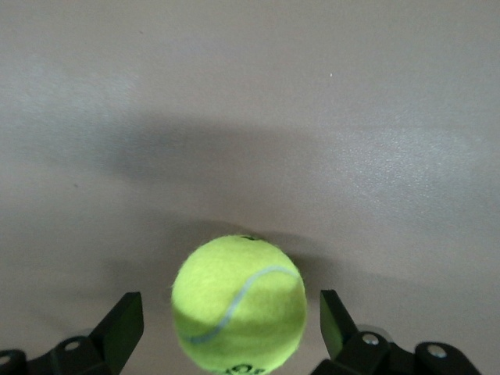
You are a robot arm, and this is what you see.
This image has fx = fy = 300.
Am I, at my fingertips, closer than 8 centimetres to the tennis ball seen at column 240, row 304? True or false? true
